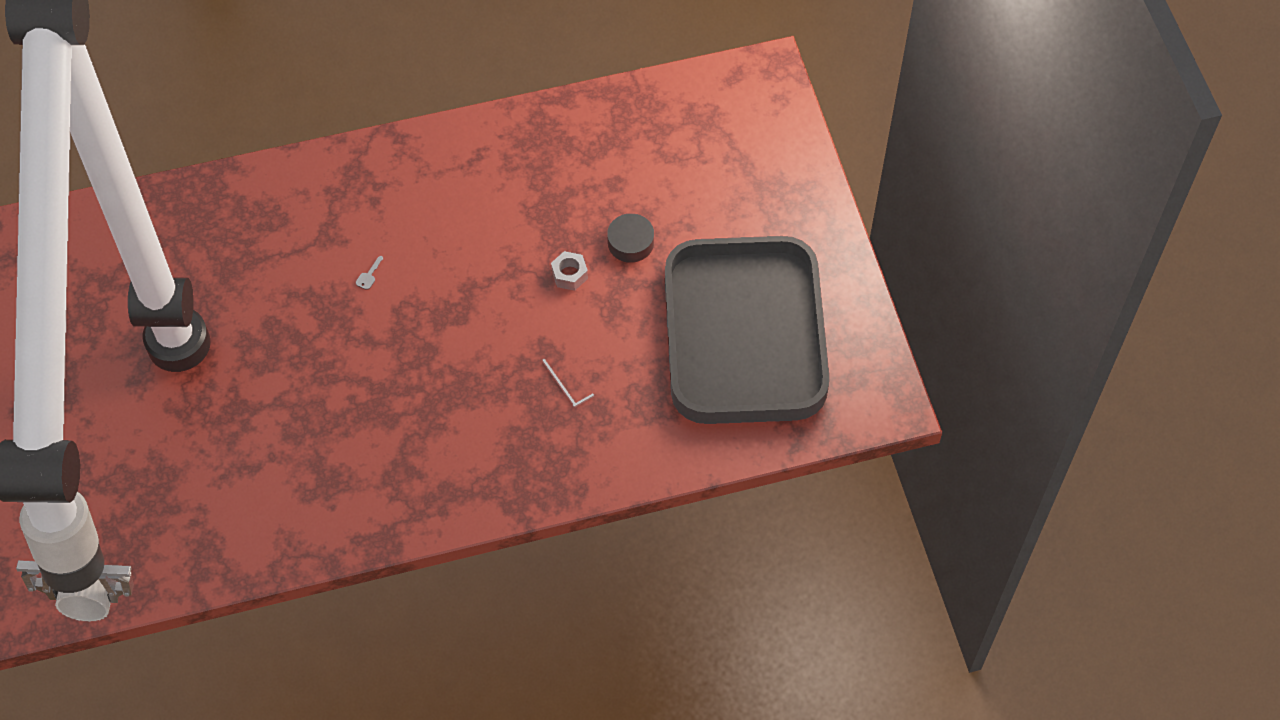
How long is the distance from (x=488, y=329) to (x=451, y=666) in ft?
3.008

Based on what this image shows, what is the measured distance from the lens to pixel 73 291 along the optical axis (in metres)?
2.358

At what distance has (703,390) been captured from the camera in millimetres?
2288

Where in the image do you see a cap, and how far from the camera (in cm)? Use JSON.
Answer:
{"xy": [85, 603], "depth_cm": 197.5}

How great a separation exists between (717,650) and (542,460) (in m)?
0.939

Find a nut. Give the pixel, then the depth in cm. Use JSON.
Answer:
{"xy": [569, 262], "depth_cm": 236.3}

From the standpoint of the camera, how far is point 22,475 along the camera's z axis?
1.746m

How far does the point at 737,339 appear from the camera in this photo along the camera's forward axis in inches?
91.32

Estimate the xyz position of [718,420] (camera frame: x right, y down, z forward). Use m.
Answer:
(0.090, 0.069, 2.263)

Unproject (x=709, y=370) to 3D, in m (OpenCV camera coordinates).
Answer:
(0.081, 0.012, 2.300)

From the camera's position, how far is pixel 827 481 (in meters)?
3.231

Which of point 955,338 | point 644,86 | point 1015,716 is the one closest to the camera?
point 644,86

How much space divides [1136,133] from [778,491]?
1.383m

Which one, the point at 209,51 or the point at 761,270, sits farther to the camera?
the point at 209,51

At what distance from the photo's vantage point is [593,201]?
2.416 m

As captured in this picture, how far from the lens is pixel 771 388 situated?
90.10 inches

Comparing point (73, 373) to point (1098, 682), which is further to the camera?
point (1098, 682)

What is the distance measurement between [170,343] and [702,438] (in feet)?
2.033

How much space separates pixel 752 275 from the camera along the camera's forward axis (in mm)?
2361
